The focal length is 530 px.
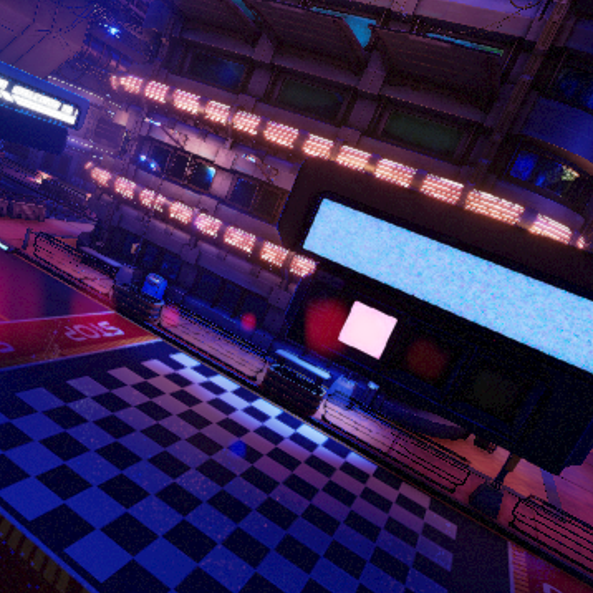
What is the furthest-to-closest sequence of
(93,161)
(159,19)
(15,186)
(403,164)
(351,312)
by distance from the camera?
(15,186), (93,161), (159,19), (403,164), (351,312)

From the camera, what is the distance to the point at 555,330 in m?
4.53

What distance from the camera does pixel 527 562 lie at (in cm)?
1614

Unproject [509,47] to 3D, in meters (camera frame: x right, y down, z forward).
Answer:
(7.49, -9.01, 21.17)

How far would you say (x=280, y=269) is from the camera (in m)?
23.0

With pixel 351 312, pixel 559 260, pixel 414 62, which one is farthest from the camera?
pixel 414 62

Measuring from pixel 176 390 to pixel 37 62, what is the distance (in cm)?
2933

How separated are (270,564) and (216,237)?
1605cm

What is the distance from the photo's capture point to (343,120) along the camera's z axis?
23.1 m

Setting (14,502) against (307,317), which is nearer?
(307,317)

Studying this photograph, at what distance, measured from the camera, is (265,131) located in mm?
22763

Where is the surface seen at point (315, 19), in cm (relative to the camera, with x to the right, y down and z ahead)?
(49, -951, 1901)

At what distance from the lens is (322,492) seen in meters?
14.7

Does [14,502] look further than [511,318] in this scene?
Yes

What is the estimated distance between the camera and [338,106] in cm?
2336

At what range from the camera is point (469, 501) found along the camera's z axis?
17927mm

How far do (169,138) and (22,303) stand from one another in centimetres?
1129

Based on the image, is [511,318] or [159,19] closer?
[511,318]

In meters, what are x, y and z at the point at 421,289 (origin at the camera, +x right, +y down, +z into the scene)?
(1.04, -0.05, 4.84)

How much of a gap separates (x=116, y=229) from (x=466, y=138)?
1677 cm

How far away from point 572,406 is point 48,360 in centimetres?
1423

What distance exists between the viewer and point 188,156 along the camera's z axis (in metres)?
25.5

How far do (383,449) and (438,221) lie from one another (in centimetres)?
1568
